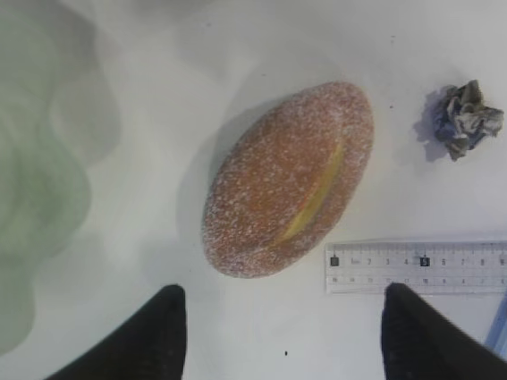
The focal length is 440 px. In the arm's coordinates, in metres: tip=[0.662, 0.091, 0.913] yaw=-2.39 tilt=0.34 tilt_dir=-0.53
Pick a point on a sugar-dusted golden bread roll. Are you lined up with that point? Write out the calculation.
Sugar-dusted golden bread roll: at (286, 182)
Where the gripper would land: (299, 260)
Error right in the image ≈ -0.005 m
Error up in the image ≈ 0.037 m
Image right, in the arm's axes = (cos(yaw), sin(yaw)) = (cos(-2.39), sin(-2.39)) = (-0.731, -0.683)
Image up, in the arm's axes = (-sin(yaw), cos(yaw)) = (0.683, -0.731)
Move = error right × image right + error up × image up = -0.005 × (-0.731, -0.683) + 0.037 × (0.683, -0.731) = (0.029, -0.024) m
New position = tip + move = (0.662, 0.091) + (0.029, -0.024) = (0.691, 0.067) m
Distance to move = √(0.029² + (-0.024)²) = 0.038 m
Lined up (within 0.02 m)? 0.038 ≥ 0.02, so no
